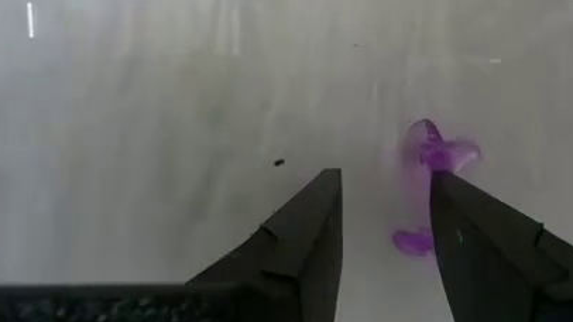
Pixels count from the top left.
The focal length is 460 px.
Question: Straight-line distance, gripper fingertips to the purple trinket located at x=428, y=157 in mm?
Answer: 20 mm.

